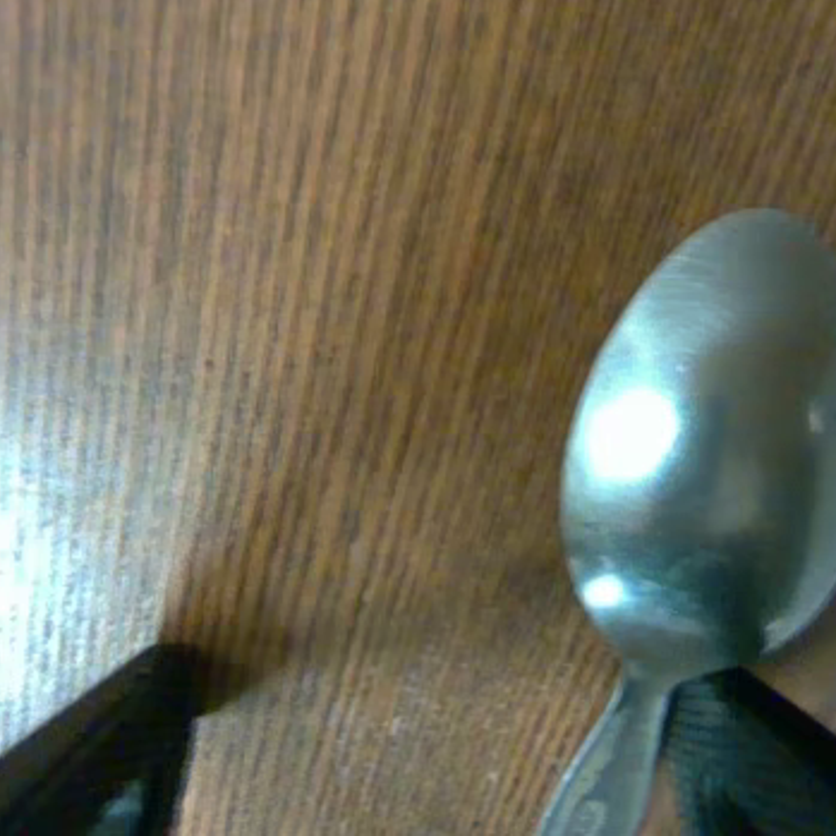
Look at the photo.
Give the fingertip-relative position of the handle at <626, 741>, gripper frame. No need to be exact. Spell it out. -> twenty-five millimetres right, eight millimetres down, two millimetres back
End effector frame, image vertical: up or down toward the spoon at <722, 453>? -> up
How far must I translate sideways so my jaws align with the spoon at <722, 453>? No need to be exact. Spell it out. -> twenty-nine millimetres right
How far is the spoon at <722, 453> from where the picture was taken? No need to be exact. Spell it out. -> seventy-five millimetres
